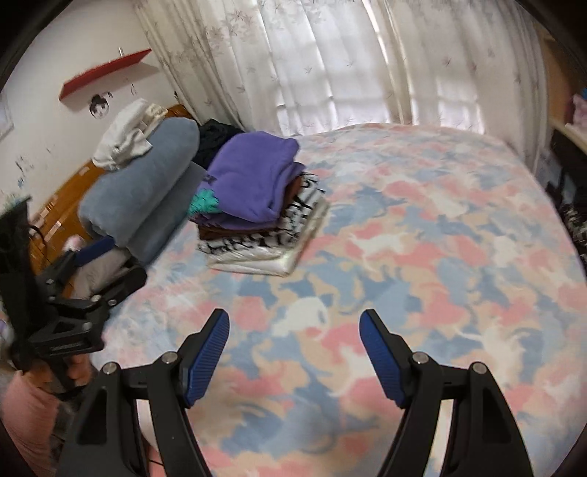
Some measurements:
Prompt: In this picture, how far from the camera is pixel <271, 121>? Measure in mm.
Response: It's 1285 mm away.

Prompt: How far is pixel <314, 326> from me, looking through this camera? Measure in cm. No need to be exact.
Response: Its depth is about 42 cm.

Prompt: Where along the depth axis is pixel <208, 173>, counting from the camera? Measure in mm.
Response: Roughly 504 mm from the viewpoint.

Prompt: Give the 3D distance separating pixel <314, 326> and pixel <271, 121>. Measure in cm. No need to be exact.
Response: Close to 133 cm.

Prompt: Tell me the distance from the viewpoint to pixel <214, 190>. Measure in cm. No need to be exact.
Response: About 46 cm.

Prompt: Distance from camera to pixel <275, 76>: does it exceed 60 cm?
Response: yes

